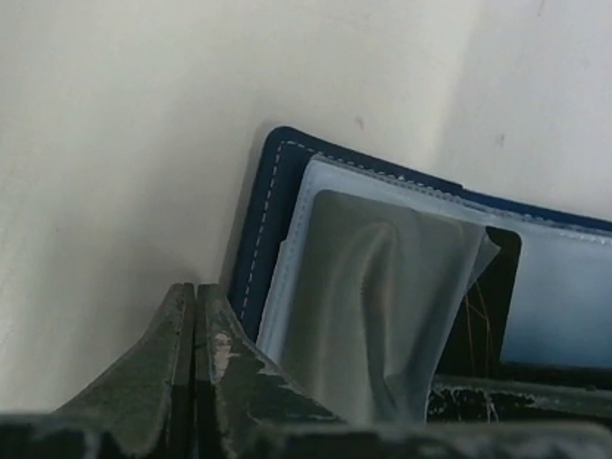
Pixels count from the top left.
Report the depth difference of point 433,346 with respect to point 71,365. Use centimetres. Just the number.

2.5

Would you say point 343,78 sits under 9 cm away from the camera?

no

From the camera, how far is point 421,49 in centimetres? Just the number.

17.9

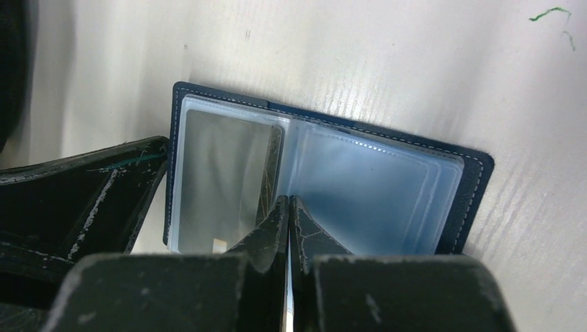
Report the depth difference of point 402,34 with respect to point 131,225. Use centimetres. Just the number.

-3.8

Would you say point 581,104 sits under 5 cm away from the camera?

no

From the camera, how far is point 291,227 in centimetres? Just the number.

10.6

